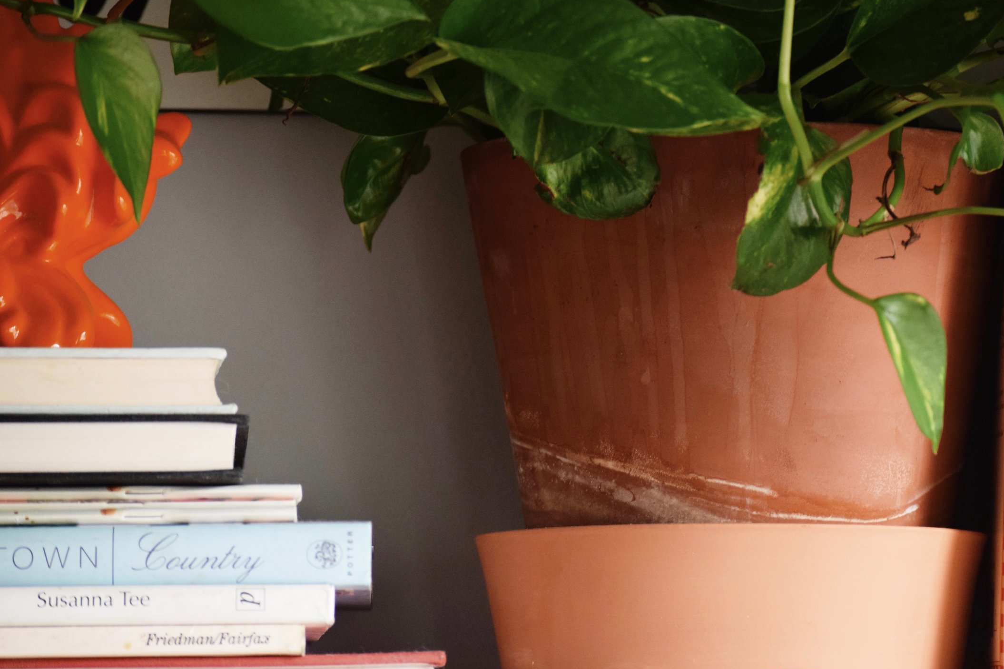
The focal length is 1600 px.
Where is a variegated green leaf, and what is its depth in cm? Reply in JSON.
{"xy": [589, 55], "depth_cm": 49.3}
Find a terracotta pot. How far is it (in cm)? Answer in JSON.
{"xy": [720, 353], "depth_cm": 61.8}
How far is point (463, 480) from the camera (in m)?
0.805
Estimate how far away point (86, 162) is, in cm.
65.1
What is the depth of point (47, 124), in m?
0.650
